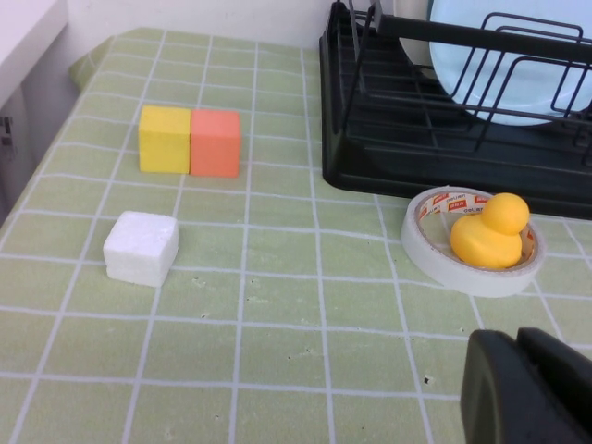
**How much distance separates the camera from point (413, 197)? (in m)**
About 0.426 meters from the camera.

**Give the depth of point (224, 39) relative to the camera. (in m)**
Point (224, 39) sits about 0.621 meters away.

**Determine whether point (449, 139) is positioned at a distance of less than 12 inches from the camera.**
no

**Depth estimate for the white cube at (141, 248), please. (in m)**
Its depth is about 0.316 meters.

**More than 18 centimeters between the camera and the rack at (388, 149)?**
yes

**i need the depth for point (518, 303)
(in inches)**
About 13.9 inches.

